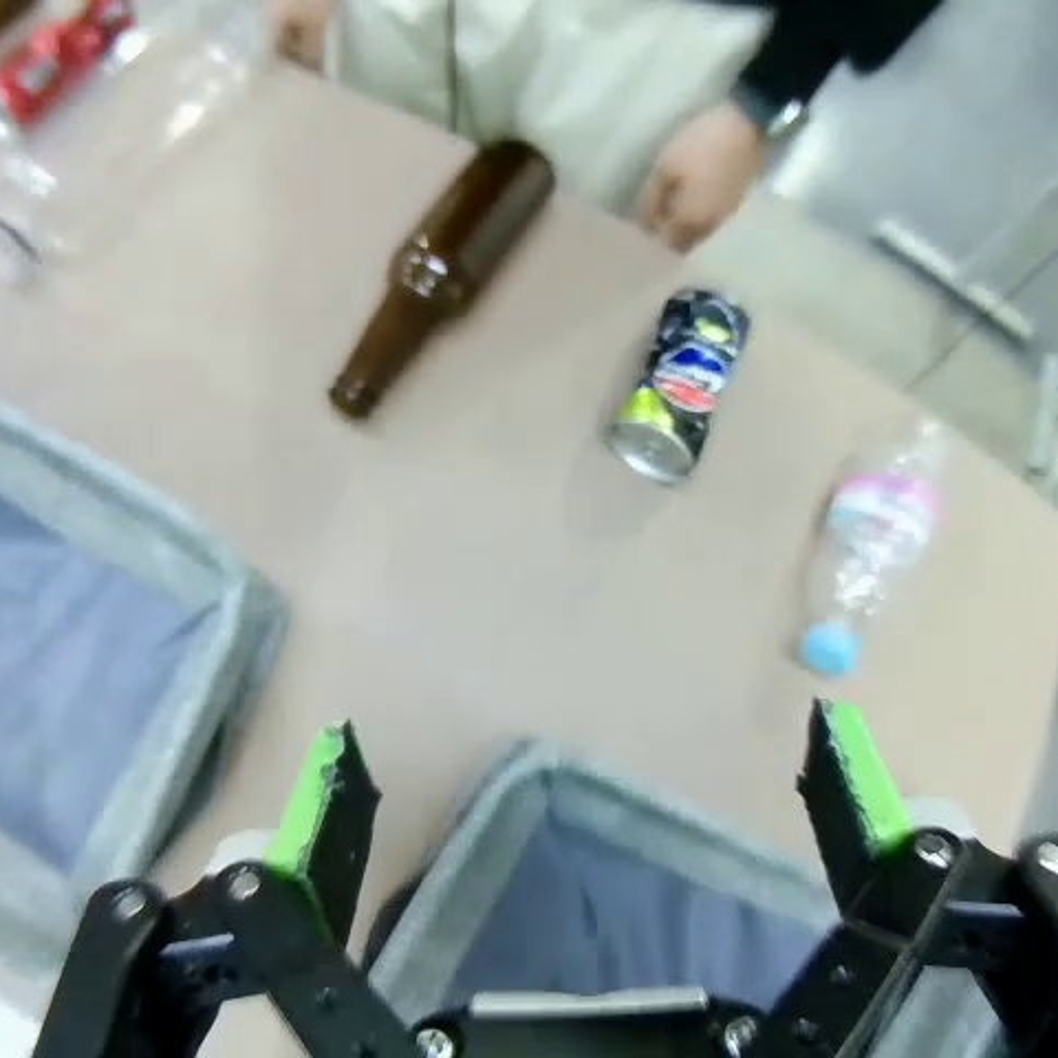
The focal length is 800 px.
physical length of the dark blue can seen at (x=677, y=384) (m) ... 0.112
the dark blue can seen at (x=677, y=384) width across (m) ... 0.044
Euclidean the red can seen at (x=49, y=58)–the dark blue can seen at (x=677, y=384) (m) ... 0.471
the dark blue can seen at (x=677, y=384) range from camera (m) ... 0.422
